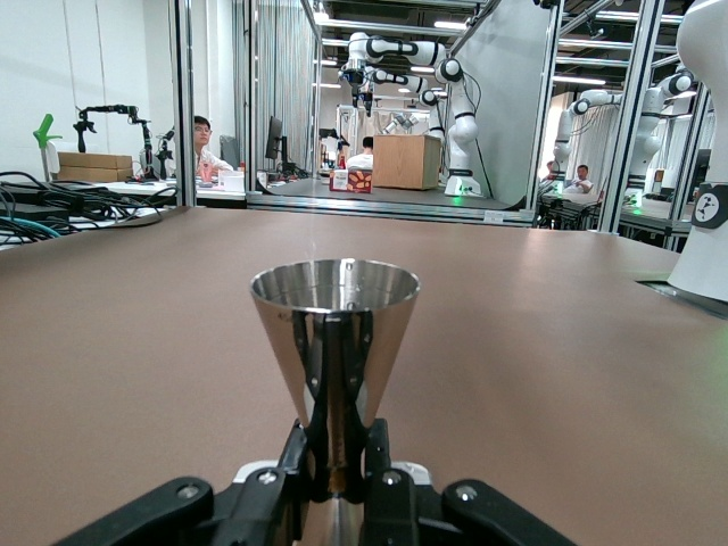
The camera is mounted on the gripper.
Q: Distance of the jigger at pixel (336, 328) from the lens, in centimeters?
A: Approximately 10.1cm.
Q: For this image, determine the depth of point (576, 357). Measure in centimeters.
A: Approximately 37.3cm.
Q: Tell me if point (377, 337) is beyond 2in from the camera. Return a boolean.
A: True
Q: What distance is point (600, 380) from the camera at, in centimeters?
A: Approximately 33.2cm.
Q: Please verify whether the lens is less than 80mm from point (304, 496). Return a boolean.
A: False
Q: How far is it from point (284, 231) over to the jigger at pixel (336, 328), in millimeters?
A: Approximately 855mm.
